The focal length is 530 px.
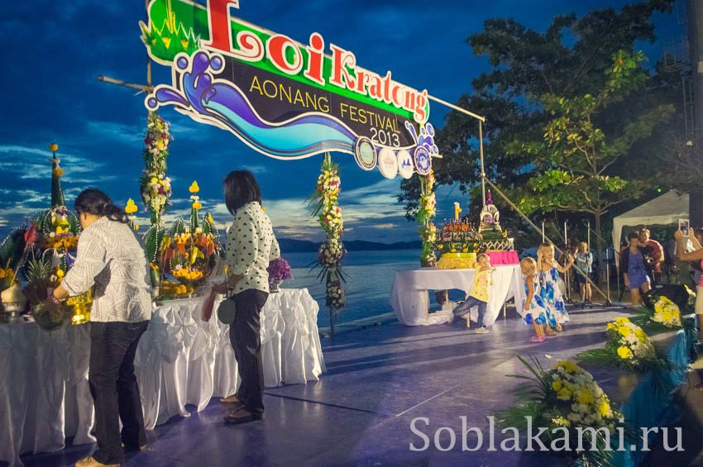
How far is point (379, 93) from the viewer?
8.32m

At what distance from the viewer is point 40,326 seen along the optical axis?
11.3 ft

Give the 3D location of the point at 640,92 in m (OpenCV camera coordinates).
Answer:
(9.40, -4.60, 17.16)

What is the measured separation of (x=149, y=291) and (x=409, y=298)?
242 inches

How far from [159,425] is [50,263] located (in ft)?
4.79

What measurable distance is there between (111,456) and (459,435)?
218cm

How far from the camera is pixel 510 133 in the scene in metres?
17.2

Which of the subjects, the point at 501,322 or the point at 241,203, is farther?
the point at 501,322

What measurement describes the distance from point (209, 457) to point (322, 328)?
18.5 feet

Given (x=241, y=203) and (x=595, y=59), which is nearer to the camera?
(x=241, y=203)

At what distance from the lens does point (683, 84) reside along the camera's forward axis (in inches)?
639

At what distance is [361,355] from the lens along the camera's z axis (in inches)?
263

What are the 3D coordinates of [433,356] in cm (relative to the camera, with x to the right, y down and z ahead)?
(100, 149, 639)

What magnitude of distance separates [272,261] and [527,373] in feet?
9.14

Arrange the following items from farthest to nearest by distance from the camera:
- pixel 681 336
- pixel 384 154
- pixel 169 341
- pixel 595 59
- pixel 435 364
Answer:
pixel 595 59, pixel 384 154, pixel 435 364, pixel 681 336, pixel 169 341

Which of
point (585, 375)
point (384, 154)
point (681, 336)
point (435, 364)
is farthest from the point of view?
point (384, 154)

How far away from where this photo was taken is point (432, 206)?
33.0ft

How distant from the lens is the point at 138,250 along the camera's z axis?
3291 millimetres

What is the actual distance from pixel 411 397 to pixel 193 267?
2.29m

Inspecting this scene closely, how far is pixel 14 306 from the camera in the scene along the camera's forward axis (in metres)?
3.46

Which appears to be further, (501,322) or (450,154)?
(450,154)

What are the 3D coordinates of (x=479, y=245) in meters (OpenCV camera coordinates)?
(2.23, 0.20, 9.21)

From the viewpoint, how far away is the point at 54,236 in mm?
3814
